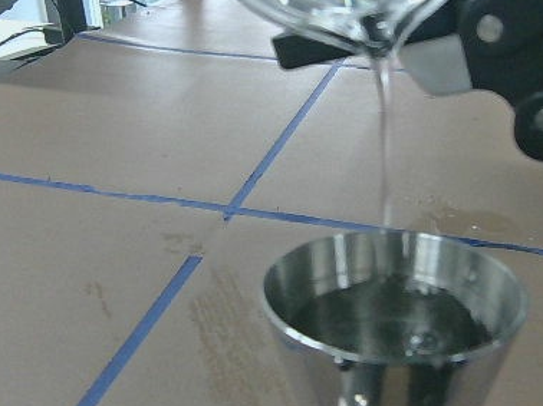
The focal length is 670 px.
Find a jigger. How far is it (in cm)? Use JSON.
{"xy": [397, 324], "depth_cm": 15.5}
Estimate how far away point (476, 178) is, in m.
0.62
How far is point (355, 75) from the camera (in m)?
0.88
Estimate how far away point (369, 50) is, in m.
0.12
